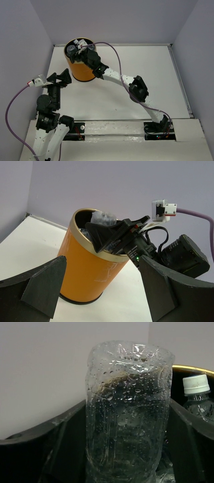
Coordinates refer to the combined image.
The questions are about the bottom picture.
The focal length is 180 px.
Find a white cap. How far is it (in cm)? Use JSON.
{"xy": [196, 384], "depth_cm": 21.6}
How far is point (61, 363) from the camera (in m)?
0.43
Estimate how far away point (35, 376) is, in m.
0.41
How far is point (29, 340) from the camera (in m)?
0.36
